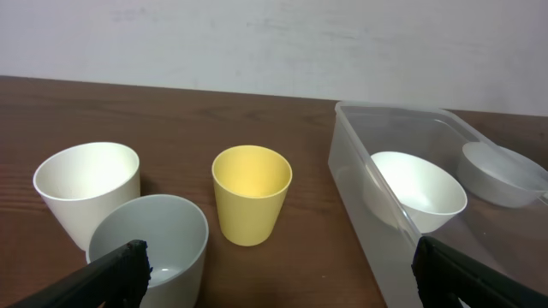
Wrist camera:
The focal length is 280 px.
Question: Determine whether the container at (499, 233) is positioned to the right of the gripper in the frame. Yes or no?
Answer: yes

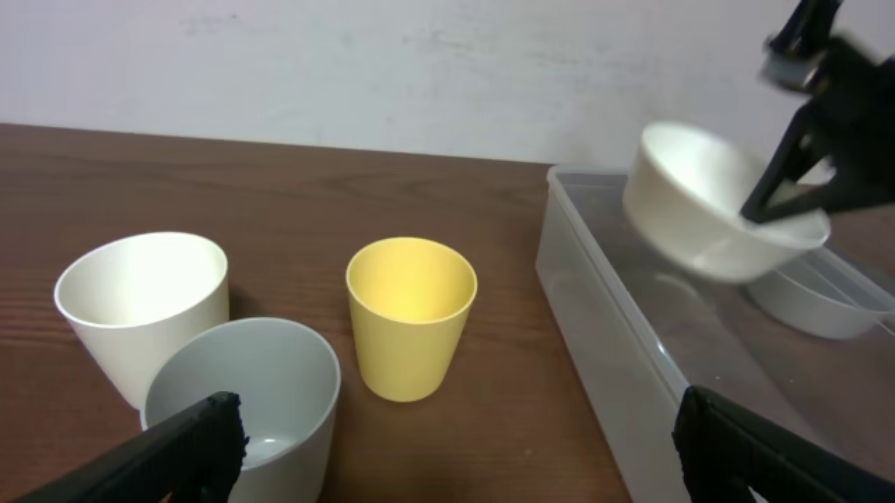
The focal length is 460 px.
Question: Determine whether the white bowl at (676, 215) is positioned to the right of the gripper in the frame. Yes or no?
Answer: yes

